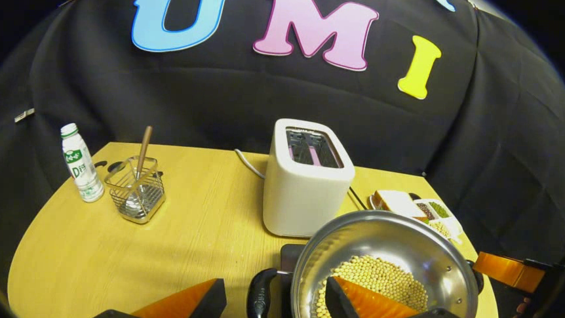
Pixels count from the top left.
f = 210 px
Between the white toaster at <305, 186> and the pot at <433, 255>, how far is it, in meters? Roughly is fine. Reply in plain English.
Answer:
The estimated distance from the white toaster at <305, 186> to the pot at <433, 255> is 0.24 m.
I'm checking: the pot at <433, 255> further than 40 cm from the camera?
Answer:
no
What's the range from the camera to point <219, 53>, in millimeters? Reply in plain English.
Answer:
Point <219, 53> lies at roughly 532 mm from the camera.
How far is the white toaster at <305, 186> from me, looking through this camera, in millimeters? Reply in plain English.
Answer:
The distance from the camera to the white toaster at <305, 186> is 283 mm.
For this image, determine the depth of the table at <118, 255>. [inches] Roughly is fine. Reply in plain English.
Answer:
The table at <118, 255> has a depth from the camera of 9 in.
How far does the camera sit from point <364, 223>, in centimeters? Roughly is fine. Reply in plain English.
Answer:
The depth of point <364, 223> is 25 cm.
